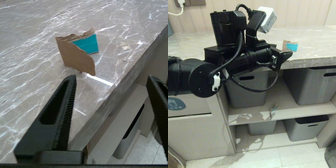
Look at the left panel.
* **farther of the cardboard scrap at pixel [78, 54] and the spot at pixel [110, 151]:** the spot at pixel [110, 151]
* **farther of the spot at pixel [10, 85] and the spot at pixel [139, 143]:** the spot at pixel [139, 143]
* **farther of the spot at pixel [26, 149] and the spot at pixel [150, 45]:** the spot at pixel [150, 45]
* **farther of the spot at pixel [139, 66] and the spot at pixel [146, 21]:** the spot at pixel [146, 21]
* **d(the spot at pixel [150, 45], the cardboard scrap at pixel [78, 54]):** 13.1 centimetres
